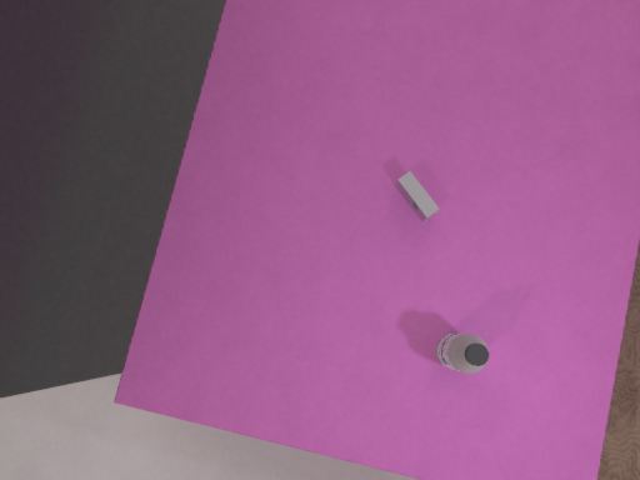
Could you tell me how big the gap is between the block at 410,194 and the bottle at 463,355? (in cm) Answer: 18.4cm.
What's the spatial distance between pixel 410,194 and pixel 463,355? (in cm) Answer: 27.1cm.
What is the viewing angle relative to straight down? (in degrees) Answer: 8 deg.
